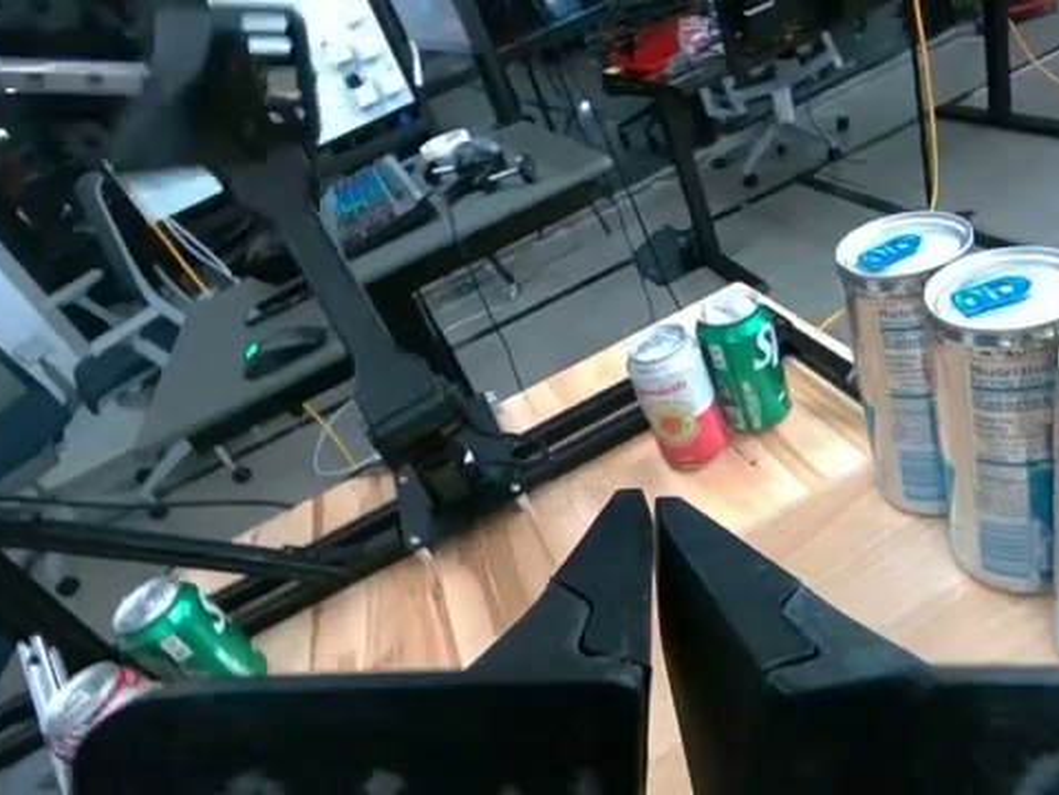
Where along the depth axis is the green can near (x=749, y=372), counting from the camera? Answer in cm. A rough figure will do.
I'd say 62cm.

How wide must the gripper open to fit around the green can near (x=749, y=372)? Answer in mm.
It measures about 65mm.

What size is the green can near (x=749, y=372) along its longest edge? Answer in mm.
128mm or so.

